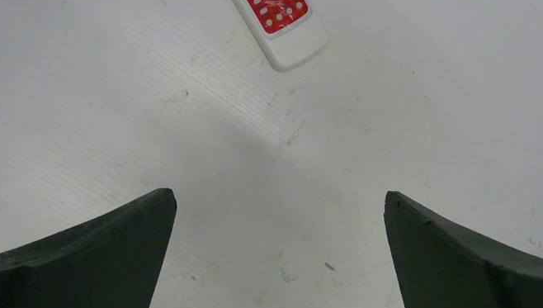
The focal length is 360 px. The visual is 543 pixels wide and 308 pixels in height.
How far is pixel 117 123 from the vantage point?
0.960 feet

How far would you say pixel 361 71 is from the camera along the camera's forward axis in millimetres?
319

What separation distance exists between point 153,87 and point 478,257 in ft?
0.89

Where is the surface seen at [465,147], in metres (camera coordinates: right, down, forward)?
(0.194, -0.007, 0.345)

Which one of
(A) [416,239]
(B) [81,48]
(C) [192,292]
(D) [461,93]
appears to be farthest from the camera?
(D) [461,93]

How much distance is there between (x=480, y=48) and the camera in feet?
1.10

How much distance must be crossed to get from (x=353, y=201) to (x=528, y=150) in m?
0.20

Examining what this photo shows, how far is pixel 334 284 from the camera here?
0.34m

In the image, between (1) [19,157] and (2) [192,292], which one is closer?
(1) [19,157]

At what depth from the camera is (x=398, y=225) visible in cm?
12.4

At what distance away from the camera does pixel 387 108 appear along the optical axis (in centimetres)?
32.7

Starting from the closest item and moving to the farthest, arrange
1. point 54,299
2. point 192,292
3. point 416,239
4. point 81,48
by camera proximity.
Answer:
point 54,299, point 416,239, point 81,48, point 192,292

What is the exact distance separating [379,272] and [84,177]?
0.910ft

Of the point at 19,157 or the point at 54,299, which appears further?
the point at 19,157

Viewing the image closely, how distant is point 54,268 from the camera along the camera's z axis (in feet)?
0.25

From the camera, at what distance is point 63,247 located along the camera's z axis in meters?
0.09

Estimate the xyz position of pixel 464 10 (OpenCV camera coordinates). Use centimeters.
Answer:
(18.5, -13.8, 33.0)

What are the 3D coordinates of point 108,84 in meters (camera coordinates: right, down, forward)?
(-0.129, -0.055, 0.288)

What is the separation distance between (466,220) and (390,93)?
0.507 ft

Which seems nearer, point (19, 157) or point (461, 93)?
point (19, 157)

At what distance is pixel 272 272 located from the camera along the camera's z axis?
0.33 metres

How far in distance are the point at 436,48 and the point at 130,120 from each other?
0.927 ft

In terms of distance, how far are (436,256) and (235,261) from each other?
25.1 centimetres
